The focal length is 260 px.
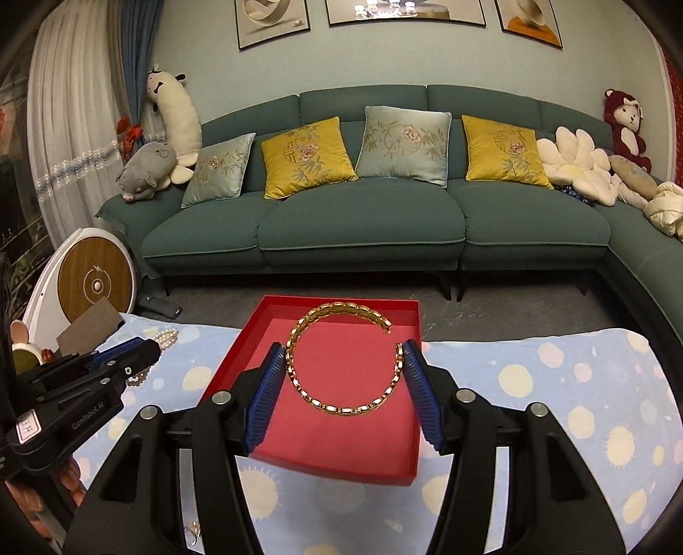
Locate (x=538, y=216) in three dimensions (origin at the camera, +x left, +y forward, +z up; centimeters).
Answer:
(-67.4, 70.0, 20.9)

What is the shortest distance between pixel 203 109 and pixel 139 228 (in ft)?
3.229

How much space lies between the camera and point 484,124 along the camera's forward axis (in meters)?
0.968

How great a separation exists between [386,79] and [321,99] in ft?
1.266

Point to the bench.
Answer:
[576, 384]

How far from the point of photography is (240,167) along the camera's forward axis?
1174mm

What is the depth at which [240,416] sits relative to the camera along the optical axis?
0.229ft

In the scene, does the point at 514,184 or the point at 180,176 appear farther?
the point at 180,176

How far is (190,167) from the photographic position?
131.3 cm

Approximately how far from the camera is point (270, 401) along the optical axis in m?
0.091

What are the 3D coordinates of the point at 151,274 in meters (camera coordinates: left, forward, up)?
(0.991, 1.111, 0.015)

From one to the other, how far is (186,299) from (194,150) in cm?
100.5

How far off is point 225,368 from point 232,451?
27.2 centimetres

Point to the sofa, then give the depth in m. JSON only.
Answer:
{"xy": [363, 222], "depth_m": 0.812}

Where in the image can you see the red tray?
(333, 467)

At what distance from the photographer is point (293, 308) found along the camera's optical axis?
40.7cm

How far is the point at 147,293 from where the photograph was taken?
4.222 ft

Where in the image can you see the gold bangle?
(341, 363)

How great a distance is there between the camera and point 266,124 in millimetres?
1283

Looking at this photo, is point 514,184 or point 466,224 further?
point 514,184

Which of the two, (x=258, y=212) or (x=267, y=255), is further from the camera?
(x=258, y=212)
